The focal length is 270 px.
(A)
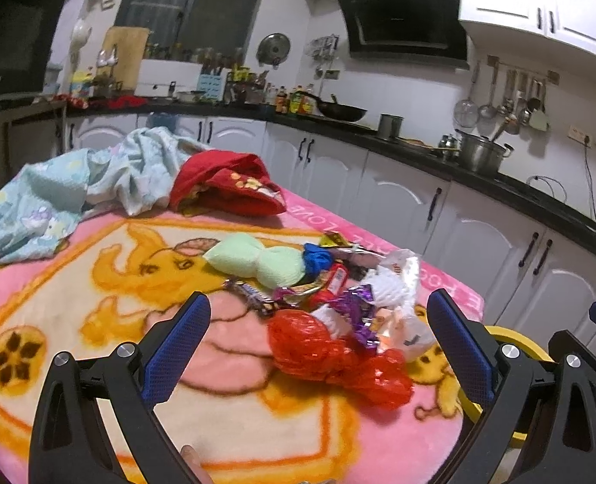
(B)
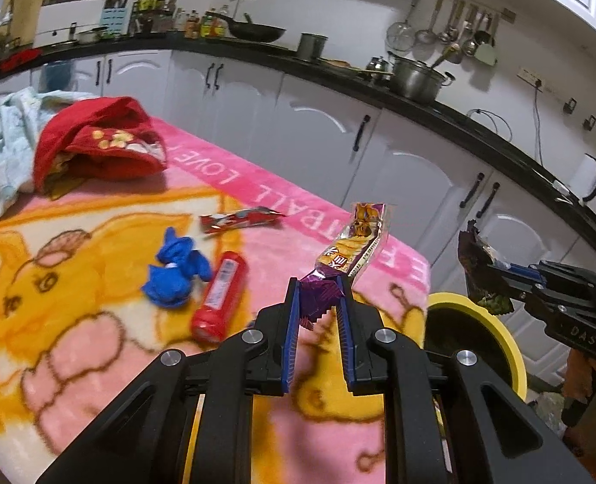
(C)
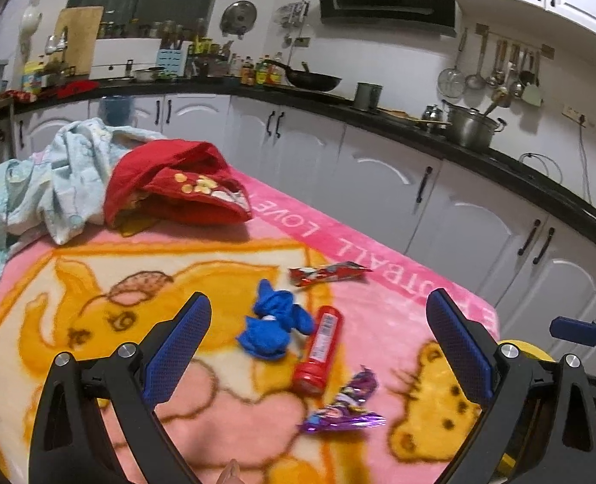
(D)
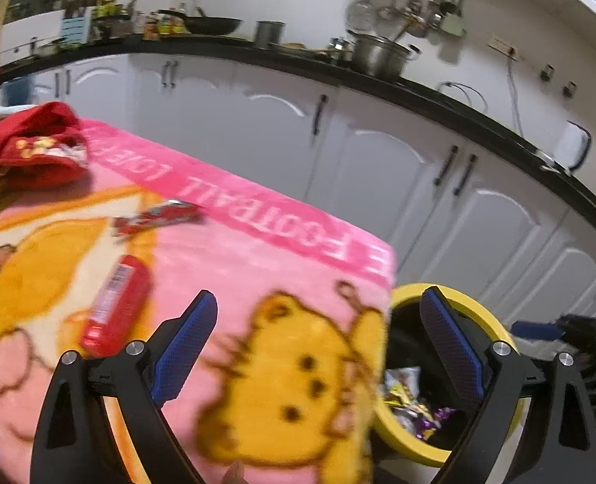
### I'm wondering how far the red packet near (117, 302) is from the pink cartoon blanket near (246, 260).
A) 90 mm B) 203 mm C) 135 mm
C) 135 mm

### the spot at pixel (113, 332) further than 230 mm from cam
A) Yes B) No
B) No

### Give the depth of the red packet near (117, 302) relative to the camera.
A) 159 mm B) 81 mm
A) 159 mm

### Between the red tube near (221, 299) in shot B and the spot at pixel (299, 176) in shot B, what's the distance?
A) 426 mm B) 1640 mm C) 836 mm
C) 836 mm

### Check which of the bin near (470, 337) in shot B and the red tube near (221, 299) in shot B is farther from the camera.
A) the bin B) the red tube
A) the bin

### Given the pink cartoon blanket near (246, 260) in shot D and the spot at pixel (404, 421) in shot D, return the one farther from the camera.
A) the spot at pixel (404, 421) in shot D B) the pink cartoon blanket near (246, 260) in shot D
A) the spot at pixel (404, 421) in shot D

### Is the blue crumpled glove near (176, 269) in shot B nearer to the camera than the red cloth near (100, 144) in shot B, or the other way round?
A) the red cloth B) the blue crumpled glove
B) the blue crumpled glove

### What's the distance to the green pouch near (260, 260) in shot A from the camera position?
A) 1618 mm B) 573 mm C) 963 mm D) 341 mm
D) 341 mm

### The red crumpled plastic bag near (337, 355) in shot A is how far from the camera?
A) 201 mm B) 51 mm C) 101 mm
A) 201 mm

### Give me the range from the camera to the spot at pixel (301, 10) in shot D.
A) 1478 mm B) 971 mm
B) 971 mm

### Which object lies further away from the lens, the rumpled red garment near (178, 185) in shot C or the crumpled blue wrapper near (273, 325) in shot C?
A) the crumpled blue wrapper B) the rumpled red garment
B) the rumpled red garment

